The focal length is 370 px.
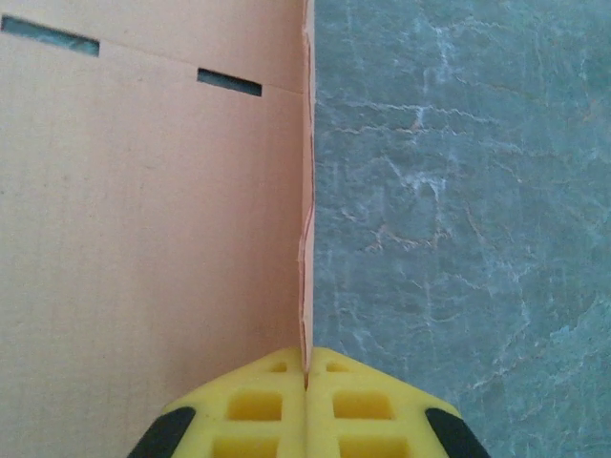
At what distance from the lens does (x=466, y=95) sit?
178 mm

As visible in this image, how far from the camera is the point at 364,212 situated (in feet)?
0.456

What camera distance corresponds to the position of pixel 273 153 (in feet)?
0.397

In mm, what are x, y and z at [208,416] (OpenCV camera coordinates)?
(-17, 32, 62)

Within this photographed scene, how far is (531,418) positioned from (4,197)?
0.228 meters

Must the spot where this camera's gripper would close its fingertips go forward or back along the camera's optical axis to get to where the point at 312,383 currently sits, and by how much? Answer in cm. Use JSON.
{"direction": "back", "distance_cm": 2.1}

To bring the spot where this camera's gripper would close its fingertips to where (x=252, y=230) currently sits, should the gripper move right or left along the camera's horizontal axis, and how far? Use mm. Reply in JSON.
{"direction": "left", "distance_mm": 18}

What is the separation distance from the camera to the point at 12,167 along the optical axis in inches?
3.39

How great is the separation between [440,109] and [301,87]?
7.3 centimetres

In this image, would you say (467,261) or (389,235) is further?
(467,261)

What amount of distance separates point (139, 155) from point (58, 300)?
0.136 feet

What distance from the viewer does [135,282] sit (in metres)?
0.097

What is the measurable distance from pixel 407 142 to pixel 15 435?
0.496 feet

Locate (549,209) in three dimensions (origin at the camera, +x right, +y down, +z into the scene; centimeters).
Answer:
(13.5, -0.9, 20.9)

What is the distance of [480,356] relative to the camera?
0.166 m

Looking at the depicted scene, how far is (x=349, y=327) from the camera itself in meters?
0.131

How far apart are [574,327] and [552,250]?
48mm

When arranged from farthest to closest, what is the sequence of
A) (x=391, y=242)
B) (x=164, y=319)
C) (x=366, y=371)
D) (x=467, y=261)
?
(x=467, y=261) > (x=391, y=242) > (x=164, y=319) > (x=366, y=371)

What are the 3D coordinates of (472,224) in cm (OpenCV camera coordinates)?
(7.5, -0.1, 17.1)

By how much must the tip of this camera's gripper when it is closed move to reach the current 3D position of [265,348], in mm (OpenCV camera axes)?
(-14, 2, 21)

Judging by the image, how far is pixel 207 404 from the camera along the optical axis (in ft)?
0.214

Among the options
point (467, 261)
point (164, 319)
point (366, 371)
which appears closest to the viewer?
point (366, 371)

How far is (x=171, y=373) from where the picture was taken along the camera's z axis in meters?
0.100

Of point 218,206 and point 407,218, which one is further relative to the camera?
point 407,218

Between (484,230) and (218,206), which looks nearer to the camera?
(218,206)

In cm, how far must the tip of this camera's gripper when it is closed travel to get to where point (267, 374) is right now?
2.0
